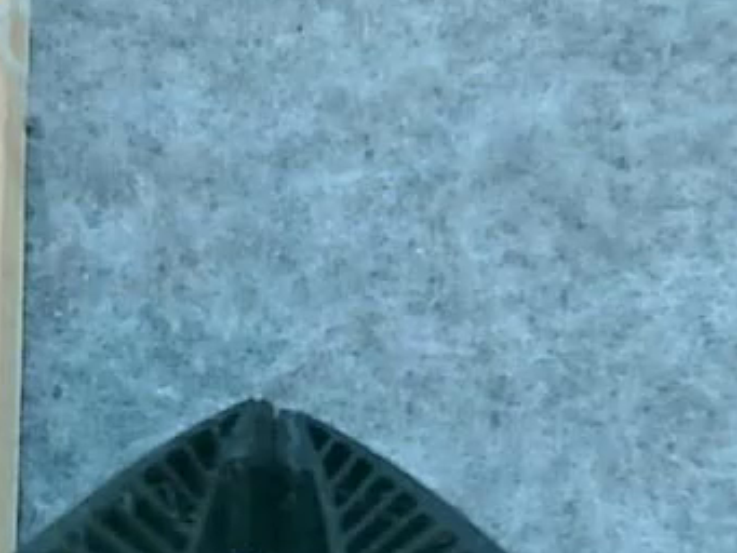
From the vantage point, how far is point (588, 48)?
14.8 centimetres

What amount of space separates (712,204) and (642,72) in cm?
2.2

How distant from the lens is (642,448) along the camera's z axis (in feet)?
0.448

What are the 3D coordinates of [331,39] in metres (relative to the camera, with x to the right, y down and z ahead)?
(-0.006, -0.037, 0.150)

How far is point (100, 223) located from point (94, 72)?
0.080 ft

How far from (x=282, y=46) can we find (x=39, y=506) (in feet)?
0.251

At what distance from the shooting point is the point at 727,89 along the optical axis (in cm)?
14.6

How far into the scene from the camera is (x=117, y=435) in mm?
139

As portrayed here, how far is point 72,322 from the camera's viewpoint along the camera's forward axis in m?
0.142

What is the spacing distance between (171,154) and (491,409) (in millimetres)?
61

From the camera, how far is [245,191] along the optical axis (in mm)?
145

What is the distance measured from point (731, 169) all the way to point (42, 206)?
10.2 centimetres

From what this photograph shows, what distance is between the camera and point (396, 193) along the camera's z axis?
14.5 centimetres

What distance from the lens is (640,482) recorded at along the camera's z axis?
0.445ft

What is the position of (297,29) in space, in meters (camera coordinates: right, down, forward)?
(-0.011, -0.039, 0.150)

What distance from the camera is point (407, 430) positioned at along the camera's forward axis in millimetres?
138

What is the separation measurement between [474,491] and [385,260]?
35mm

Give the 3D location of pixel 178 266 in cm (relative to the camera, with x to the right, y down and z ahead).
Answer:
(-2.8, -0.1, 14.3)
